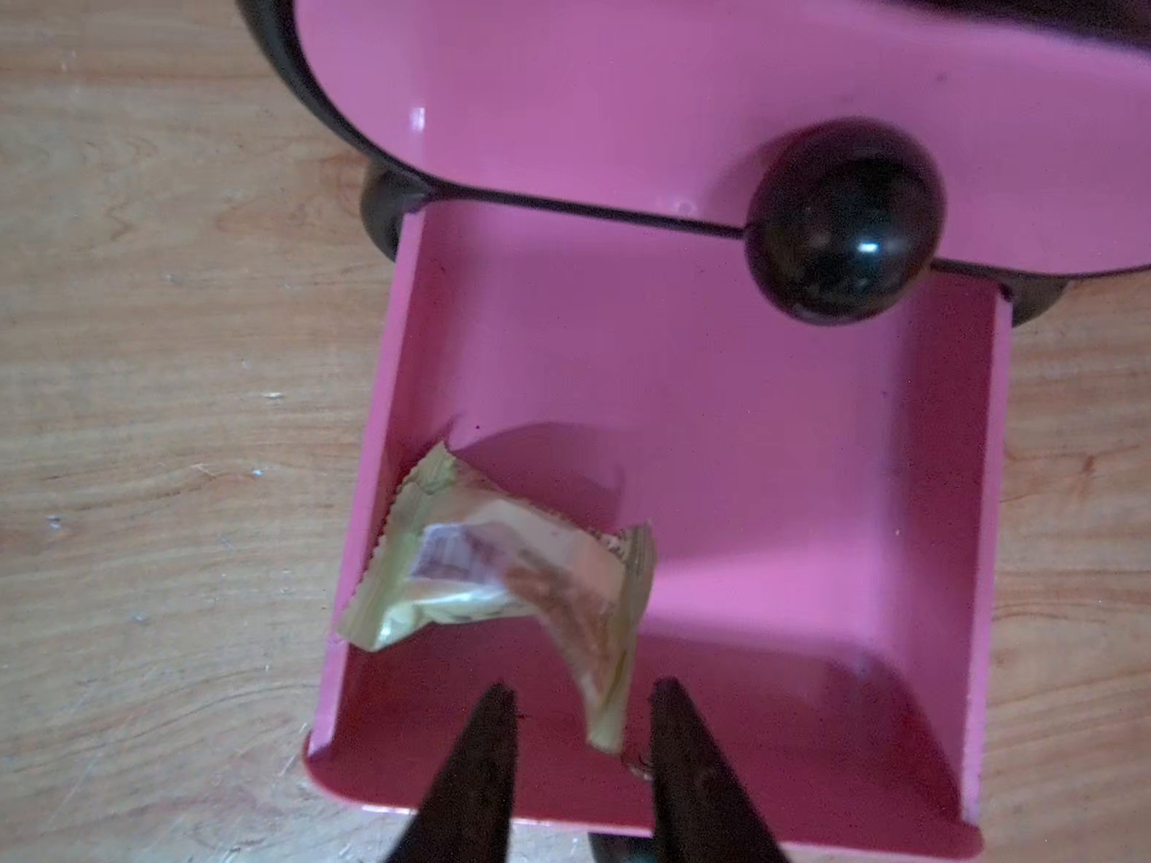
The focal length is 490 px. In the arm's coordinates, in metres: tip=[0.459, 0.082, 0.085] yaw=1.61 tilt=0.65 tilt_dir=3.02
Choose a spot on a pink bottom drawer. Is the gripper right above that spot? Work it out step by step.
Pink bottom drawer: at (589, 350)
Where the gripper would land: (573, 674)
Gap right in the image ~ 0.007 m
Gap up in the image ~ 0.085 m
Image right, in the arm's axes = (cos(yaw), sin(yaw)) = (cos(1.61), sin(1.61)) = (-0.039, 0.999)
Image up, in the arm's axes = (-sin(yaw), cos(yaw)) = (-0.999, -0.039)
Move = gap right * image right + gap up * image up = 0.007 * (-0.039, 0.999) + 0.085 * (-0.999, -0.039) = (-0.085, 0.004) m
Target = tip + move = (0.459, 0.082) + (-0.085, 0.004) = (0.374, 0.086) m
Length of the move = sqrt((-0.085)**2 + 0.004**2) = 0.085 m
Lined up (within 0.02 m)? 0.085 >= 0.02, so no
